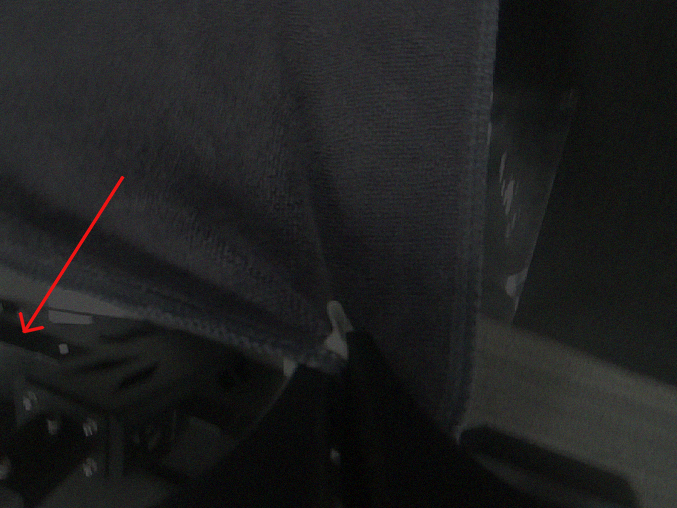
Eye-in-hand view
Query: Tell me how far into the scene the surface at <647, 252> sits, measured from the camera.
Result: 24.6 cm.
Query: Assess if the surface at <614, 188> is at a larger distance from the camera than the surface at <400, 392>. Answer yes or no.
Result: yes
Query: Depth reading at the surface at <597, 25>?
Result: Somewhere near 22.1 cm.
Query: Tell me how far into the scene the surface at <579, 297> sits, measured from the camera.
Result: I'd estimate 26.3 cm.
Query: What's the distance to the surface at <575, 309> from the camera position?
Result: 26.5 cm.
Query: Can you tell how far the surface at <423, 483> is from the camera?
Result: About 6.5 cm from the camera.
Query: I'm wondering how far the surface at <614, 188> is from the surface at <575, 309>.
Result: I get 6.3 cm.
